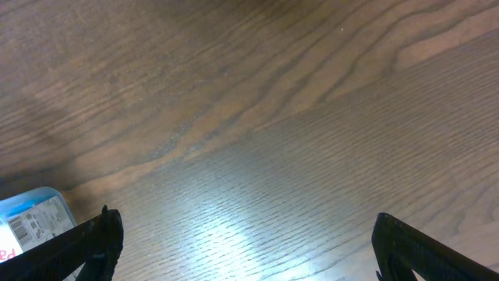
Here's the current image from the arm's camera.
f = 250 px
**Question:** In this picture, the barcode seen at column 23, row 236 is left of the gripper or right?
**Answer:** Left.

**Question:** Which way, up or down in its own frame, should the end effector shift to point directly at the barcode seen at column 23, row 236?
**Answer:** Down.

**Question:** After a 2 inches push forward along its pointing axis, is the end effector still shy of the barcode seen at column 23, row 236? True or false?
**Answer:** True.

